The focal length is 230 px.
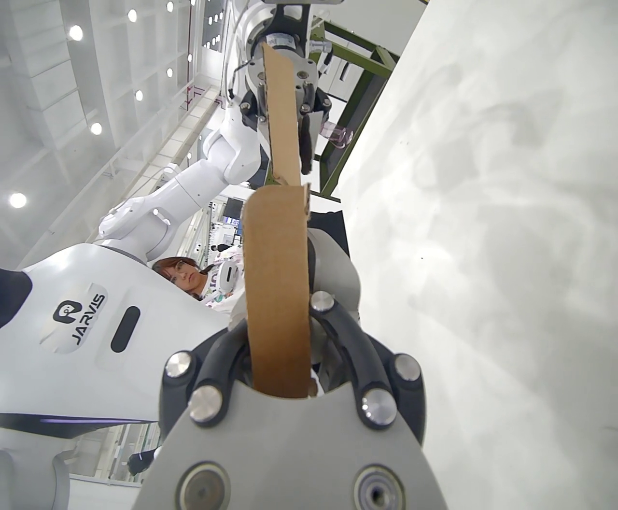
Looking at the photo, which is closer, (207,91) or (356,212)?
(356,212)

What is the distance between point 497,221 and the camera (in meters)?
0.233

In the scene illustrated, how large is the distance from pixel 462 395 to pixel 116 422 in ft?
1.552

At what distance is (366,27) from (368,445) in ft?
5.162

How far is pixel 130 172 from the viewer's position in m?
4.851

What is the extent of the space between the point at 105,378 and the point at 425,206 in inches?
20.46

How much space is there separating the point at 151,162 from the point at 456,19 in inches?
253.83

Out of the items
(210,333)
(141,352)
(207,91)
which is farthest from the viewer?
(207,91)

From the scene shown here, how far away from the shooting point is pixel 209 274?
1.110m

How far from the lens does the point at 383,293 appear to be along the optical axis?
40.1 cm

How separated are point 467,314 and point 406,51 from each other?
0.521 m

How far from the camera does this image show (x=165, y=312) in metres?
0.387

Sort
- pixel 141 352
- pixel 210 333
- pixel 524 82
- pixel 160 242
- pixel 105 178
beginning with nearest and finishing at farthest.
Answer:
pixel 524 82, pixel 141 352, pixel 210 333, pixel 160 242, pixel 105 178

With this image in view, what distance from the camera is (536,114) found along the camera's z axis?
0.680 ft

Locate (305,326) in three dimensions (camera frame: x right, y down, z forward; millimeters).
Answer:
(0, 31, 82)

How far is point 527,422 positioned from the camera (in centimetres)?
16.8

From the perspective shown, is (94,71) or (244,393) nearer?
(244,393)

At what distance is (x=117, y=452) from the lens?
3.515 m

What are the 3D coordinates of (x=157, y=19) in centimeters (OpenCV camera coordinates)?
(-290.9, -433.4, 412.2)

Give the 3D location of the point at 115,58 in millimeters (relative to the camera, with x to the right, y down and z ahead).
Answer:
(-3317, -3166, 3667)

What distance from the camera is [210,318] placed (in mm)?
454

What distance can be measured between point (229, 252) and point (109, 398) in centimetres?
88.4

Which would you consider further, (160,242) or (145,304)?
(160,242)
